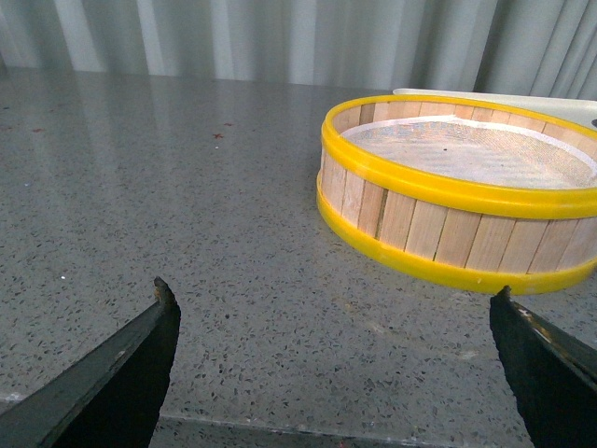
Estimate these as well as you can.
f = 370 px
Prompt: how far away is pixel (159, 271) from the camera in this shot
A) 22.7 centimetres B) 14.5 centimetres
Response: A

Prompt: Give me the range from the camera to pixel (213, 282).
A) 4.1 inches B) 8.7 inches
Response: B

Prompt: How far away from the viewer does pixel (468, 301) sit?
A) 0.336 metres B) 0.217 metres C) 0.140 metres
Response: B

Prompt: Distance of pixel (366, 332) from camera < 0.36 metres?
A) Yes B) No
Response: A

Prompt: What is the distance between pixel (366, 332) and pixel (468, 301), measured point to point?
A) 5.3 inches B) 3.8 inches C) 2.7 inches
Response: C

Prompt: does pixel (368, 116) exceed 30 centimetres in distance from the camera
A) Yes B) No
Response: A

